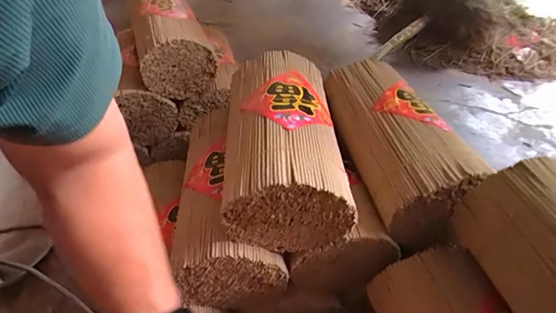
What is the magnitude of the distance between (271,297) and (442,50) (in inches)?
47.63

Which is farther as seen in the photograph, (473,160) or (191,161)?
(191,161)

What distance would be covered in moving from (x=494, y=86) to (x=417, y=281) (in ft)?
3.55

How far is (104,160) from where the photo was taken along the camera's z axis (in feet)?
1.01

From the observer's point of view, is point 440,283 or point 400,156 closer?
point 440,283

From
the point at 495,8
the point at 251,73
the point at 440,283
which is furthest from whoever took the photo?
the point at 495,8

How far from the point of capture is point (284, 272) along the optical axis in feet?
1.57

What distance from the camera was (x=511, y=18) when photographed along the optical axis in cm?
157.7

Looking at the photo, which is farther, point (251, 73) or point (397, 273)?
point (251, 73)

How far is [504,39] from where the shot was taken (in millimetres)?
1634

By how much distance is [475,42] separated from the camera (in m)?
1.47

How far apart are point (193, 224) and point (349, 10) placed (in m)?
1.43

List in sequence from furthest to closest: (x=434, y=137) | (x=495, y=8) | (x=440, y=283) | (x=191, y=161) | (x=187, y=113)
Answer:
1. (x=495, y=8)
2. (x=187, y=113)
3. (x=191, y=161)
4. (x=434, y=137)
5. (x=440, y=283)

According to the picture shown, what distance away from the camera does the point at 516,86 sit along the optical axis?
129.7 cm

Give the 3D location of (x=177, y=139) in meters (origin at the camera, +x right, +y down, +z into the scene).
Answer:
(-0.210, -0.035, 0.806)

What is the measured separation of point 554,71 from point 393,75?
1149 mm

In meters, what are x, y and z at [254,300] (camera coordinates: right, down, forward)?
(-0.031, 0.192, 0.519)

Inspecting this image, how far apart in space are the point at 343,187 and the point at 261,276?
15.1 cm

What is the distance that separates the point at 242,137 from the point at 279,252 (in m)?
0.15

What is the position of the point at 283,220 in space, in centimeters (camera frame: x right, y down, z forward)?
(0.6, 7.1, 43.2)

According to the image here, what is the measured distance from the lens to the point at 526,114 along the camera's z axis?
1.22 m

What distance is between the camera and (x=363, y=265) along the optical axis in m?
0.51

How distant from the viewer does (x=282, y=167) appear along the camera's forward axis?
16.24 inches
